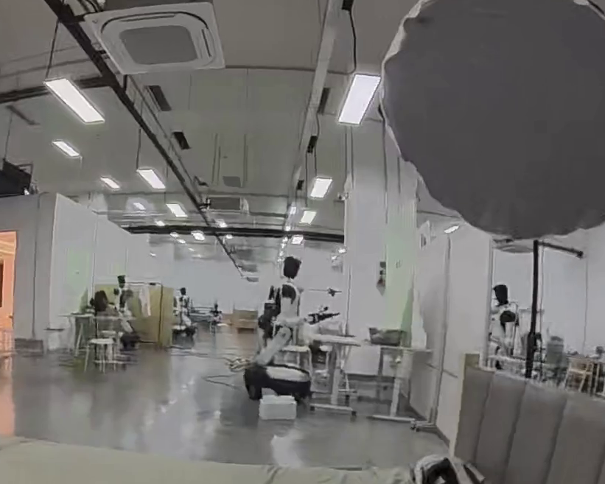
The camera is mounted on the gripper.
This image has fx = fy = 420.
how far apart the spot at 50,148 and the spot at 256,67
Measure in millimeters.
4253
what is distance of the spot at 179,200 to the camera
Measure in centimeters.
859.7
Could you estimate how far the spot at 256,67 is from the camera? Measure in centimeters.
710.6
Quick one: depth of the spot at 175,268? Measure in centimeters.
811.6
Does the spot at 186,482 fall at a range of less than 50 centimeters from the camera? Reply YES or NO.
NO
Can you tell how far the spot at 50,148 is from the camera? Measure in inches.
289.5
